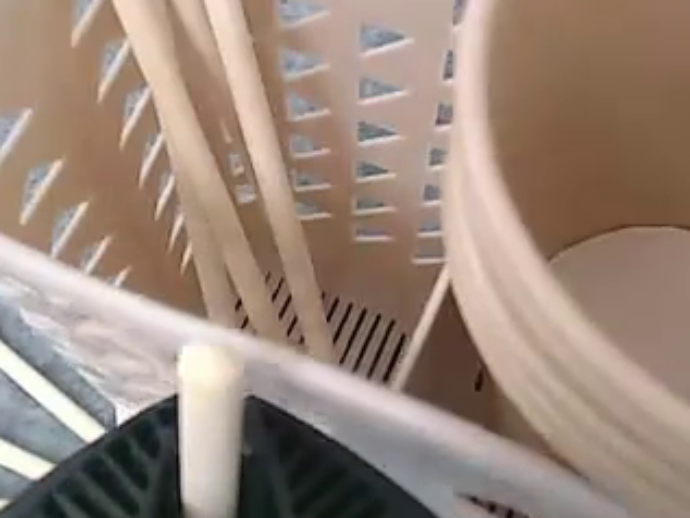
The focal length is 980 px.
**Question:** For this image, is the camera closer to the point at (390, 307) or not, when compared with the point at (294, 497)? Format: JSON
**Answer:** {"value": false}

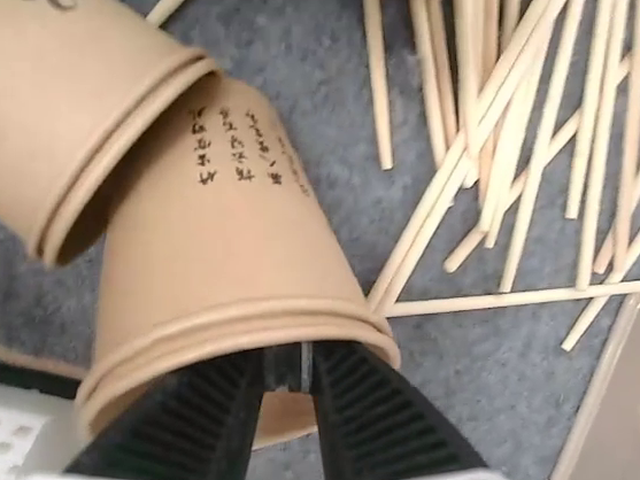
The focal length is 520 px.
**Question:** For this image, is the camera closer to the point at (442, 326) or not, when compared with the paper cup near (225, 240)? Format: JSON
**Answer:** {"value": false}

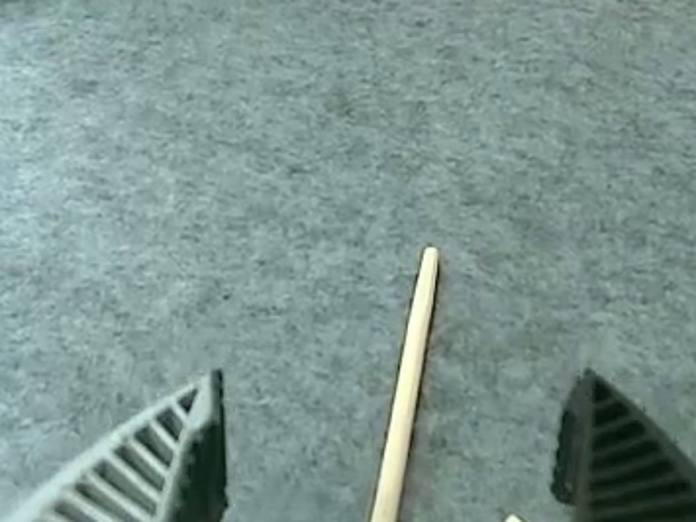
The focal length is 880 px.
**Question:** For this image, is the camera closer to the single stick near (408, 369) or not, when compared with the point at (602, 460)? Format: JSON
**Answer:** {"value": false}

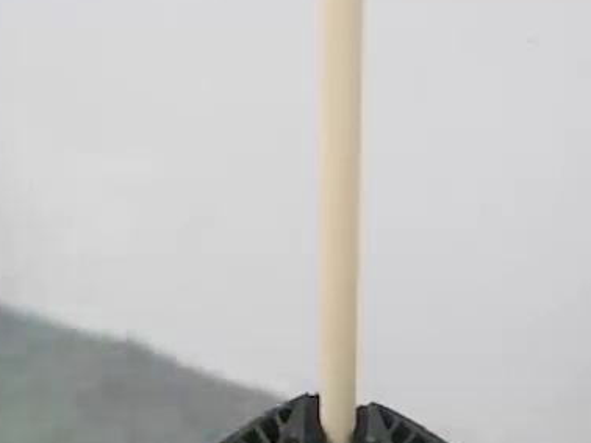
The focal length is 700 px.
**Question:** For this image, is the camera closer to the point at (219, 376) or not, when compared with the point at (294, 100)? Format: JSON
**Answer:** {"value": false}

